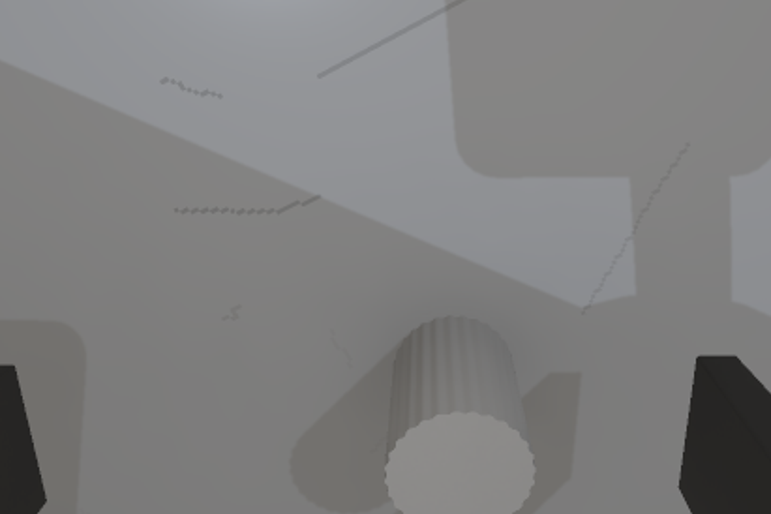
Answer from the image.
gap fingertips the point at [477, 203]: 4 centimetres
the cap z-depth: 10 centimetres
